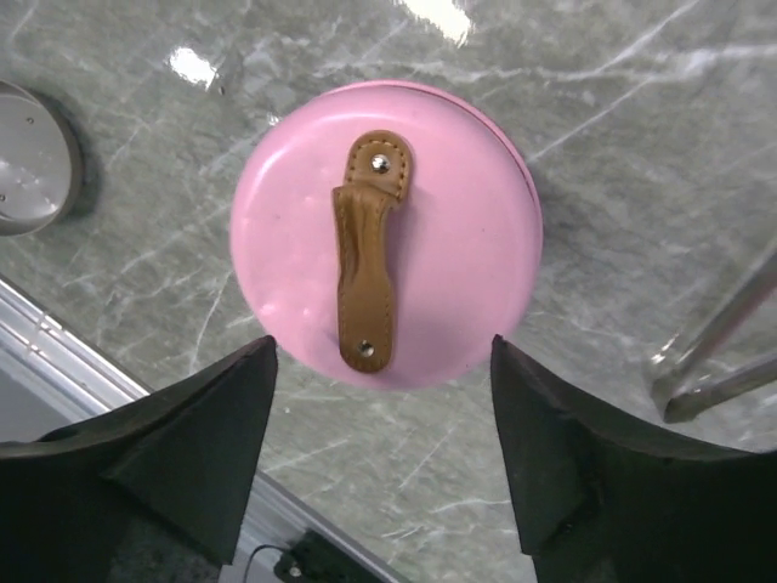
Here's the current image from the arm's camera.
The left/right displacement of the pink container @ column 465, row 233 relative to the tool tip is 2.6 centimetres to the right.
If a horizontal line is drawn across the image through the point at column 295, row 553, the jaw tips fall above it.
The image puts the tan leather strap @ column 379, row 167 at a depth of 14.2 centimetres.
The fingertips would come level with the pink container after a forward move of 2.4 centimetres.
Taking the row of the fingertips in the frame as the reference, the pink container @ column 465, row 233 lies above it.
